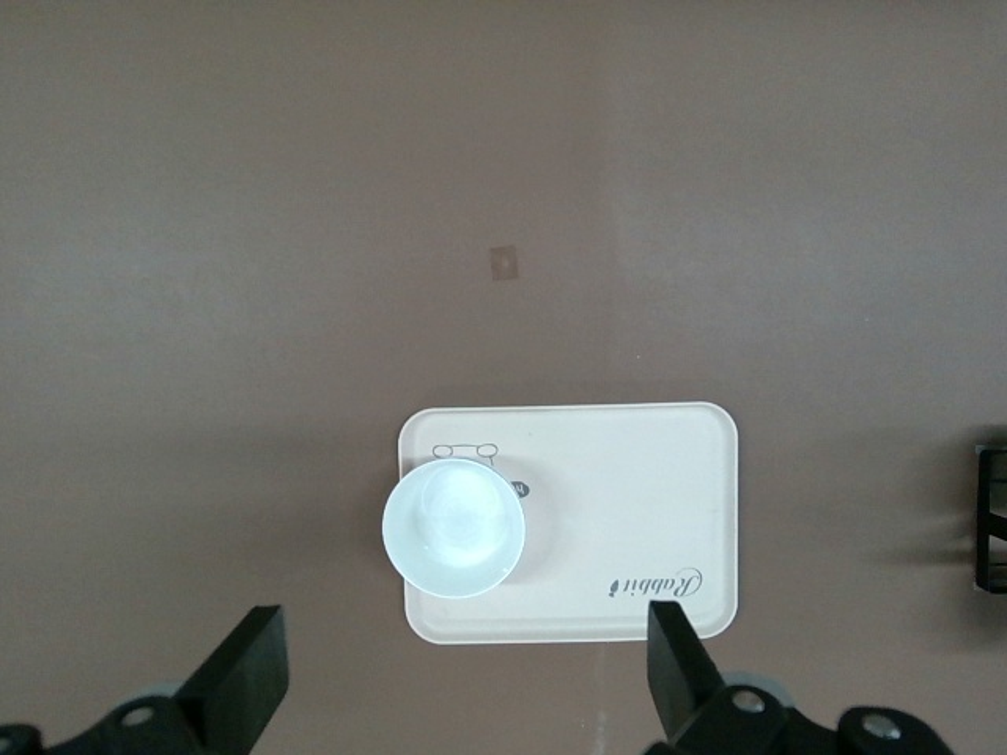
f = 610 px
(1) How wide does the hand have to open to take the cup near <452, 526>?
Solution: 4.7 inches.
(2) In three-dimensional space, how far apart are the cup near <452, 526> and the tray near <627, 486>?
Solution: 6.4 inches.
(3) How far back from the lens is the cup near <452, 526>?
Solution: 21.6 inches.
